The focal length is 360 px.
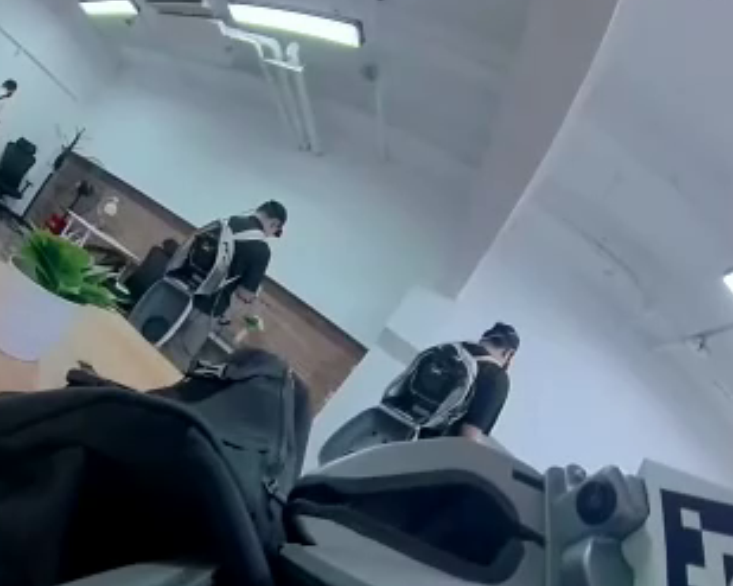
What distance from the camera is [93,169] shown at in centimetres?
359.4

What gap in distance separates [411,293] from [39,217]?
4.559 m

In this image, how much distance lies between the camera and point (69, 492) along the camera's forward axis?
2.98 inches

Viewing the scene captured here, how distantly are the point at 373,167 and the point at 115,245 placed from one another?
2726 mm

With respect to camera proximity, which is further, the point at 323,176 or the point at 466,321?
the point at 323,176

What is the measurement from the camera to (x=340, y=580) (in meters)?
0.072

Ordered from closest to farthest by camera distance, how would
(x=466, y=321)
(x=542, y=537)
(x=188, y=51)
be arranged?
(x=542, y=537) < (x=466, y=321) < (x=188, y=51)

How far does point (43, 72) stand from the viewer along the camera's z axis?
127.91 inches

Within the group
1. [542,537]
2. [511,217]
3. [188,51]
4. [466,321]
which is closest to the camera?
[542,537]

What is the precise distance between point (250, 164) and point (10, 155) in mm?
3261

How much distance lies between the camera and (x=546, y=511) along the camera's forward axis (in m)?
0.136

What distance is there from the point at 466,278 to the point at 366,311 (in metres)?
0.914

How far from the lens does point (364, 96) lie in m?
3.065

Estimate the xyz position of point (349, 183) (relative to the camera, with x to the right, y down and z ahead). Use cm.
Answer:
(-13.3, -105.1, 355.3)

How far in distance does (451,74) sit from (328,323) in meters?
2.124

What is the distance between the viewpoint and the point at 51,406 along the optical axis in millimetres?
84

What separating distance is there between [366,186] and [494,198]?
6.258 ft

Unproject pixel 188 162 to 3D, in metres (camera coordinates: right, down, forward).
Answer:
(-1.844, -1.522, 3.621)

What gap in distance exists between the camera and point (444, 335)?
116.32 inches

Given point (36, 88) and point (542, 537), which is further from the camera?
point (36, 88)

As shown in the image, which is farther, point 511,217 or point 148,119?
point 148,119

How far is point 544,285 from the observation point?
3.124 m

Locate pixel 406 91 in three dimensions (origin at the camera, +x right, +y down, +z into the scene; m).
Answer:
(0.367, -1.552, 2.801)
